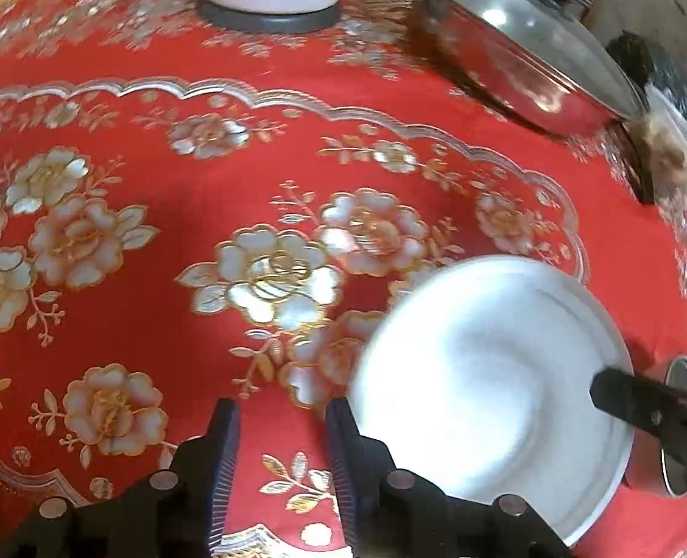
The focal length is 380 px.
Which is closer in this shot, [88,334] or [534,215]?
[88,334]

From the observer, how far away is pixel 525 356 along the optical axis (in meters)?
0.143

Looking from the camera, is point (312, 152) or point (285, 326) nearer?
point (285, 326)

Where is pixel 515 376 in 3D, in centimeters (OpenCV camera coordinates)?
(7.5, 3.9, 14.5)

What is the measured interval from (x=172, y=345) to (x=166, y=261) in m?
0.044

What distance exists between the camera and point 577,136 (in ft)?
1.075

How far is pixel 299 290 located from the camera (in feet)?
0.603

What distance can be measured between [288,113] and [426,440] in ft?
0.686

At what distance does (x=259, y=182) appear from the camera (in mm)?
204

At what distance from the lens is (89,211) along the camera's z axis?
0.173 metres

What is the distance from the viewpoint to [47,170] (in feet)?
0.578

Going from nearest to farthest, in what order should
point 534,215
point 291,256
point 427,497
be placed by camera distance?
1. point 427,497
2. point 291,256
3. point 534,215

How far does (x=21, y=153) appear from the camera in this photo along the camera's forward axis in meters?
0.177

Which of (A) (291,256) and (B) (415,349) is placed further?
(A) (291,256)

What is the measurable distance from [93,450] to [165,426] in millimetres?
39

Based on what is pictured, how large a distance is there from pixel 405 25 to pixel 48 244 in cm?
38.2

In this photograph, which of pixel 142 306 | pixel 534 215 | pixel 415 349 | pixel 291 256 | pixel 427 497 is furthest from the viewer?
pixel 534 215

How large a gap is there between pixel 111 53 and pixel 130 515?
336 mm

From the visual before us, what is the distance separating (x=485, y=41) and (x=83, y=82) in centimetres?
30.7

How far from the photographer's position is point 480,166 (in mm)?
255

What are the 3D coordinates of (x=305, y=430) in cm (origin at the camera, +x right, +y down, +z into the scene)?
(-1.6, 6.8, 15.8)

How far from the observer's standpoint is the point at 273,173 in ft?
0.685

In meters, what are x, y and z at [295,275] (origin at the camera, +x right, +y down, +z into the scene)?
(-0.024, -0.002, 0.186)
